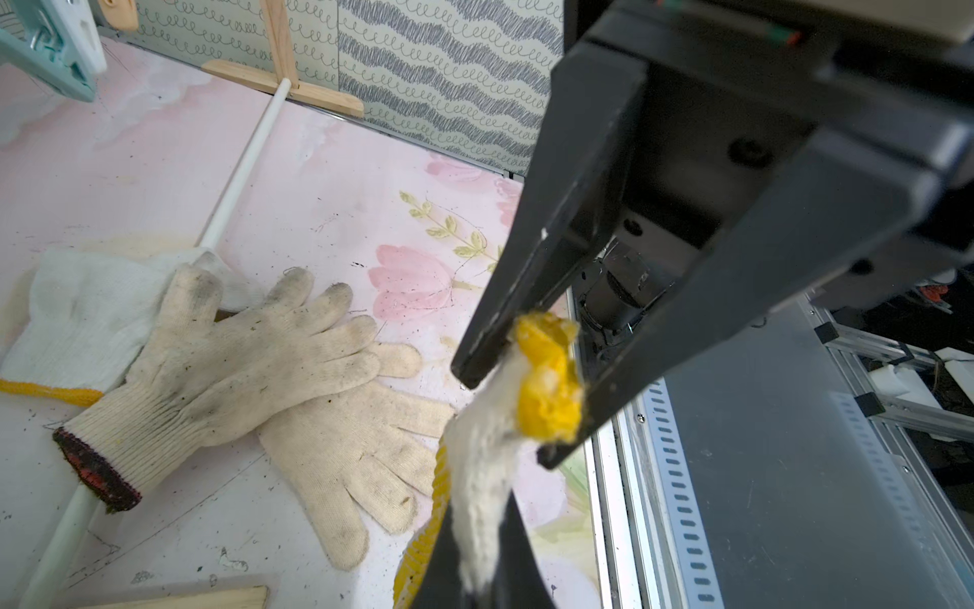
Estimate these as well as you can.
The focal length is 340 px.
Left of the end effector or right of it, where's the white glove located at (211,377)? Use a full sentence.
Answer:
To bring the tool in line with the white glove located at (211,377), nudge it left.
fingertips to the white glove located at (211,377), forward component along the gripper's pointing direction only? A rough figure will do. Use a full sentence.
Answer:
The remaining forward travel before the fingers are even with the white glove located at (211,377) is 15 cm.
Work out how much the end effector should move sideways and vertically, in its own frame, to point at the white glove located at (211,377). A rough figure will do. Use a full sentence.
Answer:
The in-plane displacement from the gripper axis to the white glove located at (211,377) amounts to 21 cm to the left and 8 cm down.
